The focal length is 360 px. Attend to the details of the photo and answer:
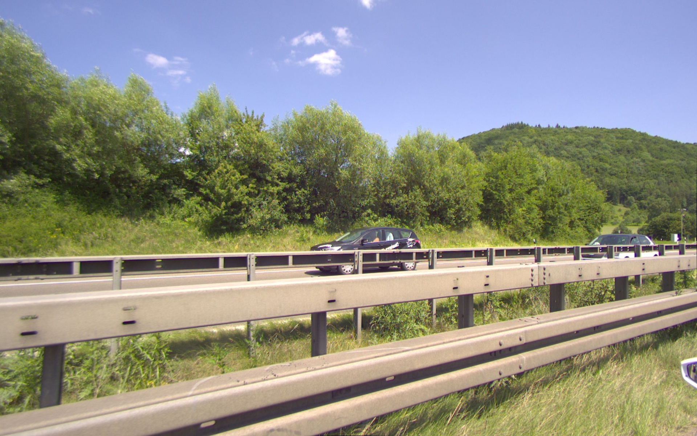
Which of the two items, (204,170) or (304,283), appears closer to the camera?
(304,283)

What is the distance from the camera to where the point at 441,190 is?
33.5 metres

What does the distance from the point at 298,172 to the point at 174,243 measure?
10.0m

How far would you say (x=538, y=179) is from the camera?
135ft

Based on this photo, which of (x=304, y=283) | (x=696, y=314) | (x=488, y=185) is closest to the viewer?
(x=696, y=314)

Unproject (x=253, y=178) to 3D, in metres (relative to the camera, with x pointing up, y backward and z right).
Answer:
(2.91, -25.90, -7.05)

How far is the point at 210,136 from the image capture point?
936 inches

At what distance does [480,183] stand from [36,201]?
35.6 metres

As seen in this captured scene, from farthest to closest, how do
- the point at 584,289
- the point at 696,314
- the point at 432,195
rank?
1. the point at 432,195
2. the point at 696,314
3. the point at 584,289

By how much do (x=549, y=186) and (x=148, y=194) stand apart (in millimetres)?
40289

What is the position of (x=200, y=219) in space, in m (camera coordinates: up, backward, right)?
(0.06, -23.21, -9.82)

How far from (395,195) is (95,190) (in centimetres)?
2190

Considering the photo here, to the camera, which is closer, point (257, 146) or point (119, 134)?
point (119, 134)

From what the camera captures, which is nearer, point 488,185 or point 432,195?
point 432,195

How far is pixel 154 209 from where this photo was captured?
2298 cm

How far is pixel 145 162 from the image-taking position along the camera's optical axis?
22.5 m

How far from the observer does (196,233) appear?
72.4ft

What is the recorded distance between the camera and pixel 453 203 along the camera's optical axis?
34.7 m

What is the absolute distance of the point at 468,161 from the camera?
3663 cm

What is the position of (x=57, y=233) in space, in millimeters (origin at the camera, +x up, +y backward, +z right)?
(-606, -18143, -14883)

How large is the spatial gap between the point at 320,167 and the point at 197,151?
9.17 meters

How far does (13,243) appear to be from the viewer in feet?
53.2

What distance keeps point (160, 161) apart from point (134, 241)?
5.24 m
